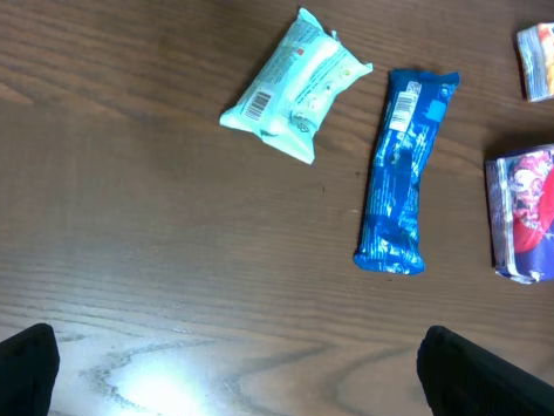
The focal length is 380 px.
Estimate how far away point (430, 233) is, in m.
0.38
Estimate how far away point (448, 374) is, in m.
0.08
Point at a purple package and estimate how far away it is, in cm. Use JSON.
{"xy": [546, 181], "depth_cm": 33.8}
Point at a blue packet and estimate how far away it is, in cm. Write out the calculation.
Location: (422, 89)
Edges: (387, 271), (425, 72)
Size in pixels = sqrt((425 - 387)^2 + (271 - 72)^2) = 203 px
Actual size: about 18.8 cm
Distance from the camera = focal length * actual size / size in pixels = 380 * 18.8 / 203 = 35.2 cm
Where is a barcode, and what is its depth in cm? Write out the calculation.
Location: (262, 97)
Edges: (252, 117), (264, 92)
Size in pixels = sqrt((264 - 252)^2 + (117 - 92)^2) = 28 px
Actual size: about 2.3 cm
Distance from the camera = focal length * actual size / size in pixels = 380 * 2.3 / 28 = 31.2 cm
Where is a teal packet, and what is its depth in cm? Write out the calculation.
Location: (312, 69)
Edges: (265, 141), (339, 41)
Size in pixels = sqrt((339 - 265)^2 + (141 - 41)^2) = 124 px
Actual size: about 10.5 cm
Distance from the camera = focal length * actual size / size in pixels = 380 * 10.5 / 124 = 32.2 cm
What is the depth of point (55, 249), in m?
0.30
